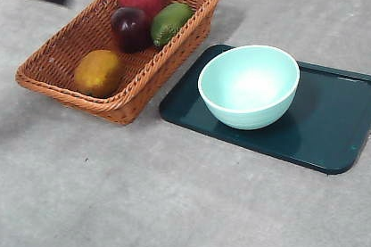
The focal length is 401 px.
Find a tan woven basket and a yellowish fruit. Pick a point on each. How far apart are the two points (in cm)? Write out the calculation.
Tan woven basket: pixel (64, 55), depth ~ 59.1 cm
Yellowish fruit: pixel (97, 72), depth ~ 52.6 cm
Offset across the image ~ 7.9 cm
Depth offset = 59.1 - 52.6 = 6.5 cm
Straight-line distance = sqrt(offset across the image**2 + depth offset**2) = sqrt(7.9**2 + 6.5**2) = 10.2 cm
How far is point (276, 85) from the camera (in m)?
0.503
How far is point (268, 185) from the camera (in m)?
0.449
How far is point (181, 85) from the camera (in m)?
0.570
